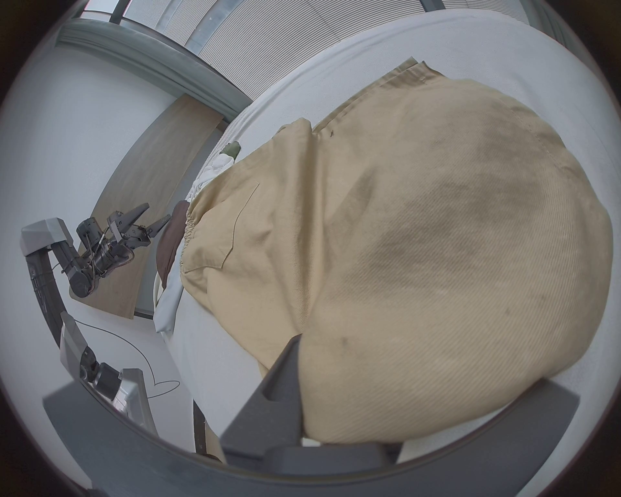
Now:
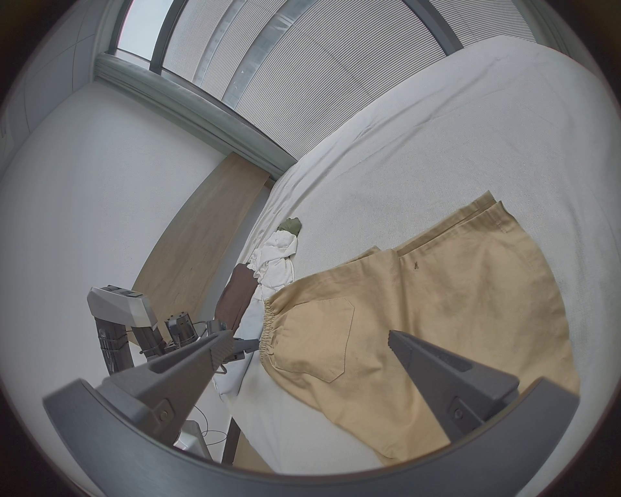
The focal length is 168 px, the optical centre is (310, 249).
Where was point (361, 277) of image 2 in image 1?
[270, 151]
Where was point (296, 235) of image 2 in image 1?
[234, 157]
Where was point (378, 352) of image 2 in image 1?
[270, 211]
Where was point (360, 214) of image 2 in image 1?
[291, 118]
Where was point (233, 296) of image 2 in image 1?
[171, 230]
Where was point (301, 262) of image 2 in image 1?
hidden
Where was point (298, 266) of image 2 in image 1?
hidden
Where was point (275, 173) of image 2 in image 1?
[230, 115]
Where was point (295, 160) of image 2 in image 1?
[251, 101]
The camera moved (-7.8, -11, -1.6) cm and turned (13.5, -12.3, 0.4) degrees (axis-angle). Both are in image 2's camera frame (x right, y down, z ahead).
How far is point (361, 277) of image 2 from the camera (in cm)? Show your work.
Match in image 1: (270, 151)
Lens distortion: too large to triangulate
Depth ~ 22.7 cm
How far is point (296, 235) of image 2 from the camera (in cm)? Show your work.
Match in image 1: (234, 157)
Lens distortion: too large to triangulate
Depth ~ 52.9 cm
